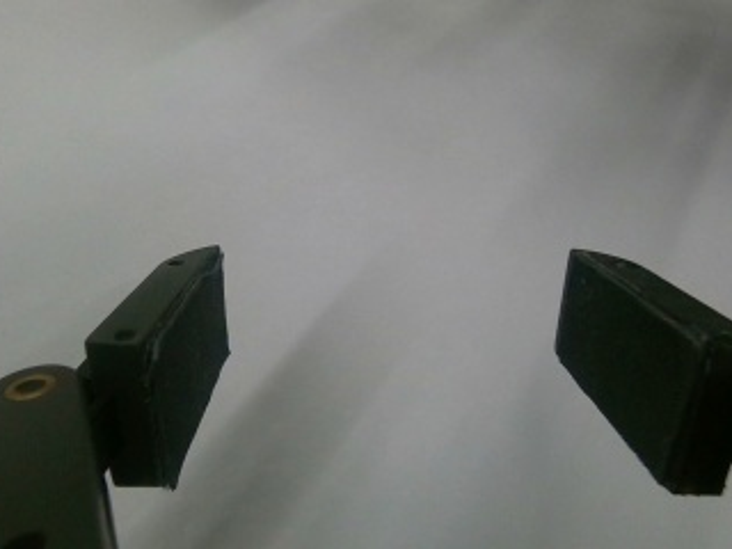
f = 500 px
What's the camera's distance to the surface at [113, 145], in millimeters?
Somewhere near 171 millimeters.

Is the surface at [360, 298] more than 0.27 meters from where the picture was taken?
no

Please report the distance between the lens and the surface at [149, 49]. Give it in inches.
I'd say 7.8 inches.

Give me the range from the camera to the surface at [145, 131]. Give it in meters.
0.177 meters, roughly.

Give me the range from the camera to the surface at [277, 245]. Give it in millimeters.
164 millimeters from the camera.

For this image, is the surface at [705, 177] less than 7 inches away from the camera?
no

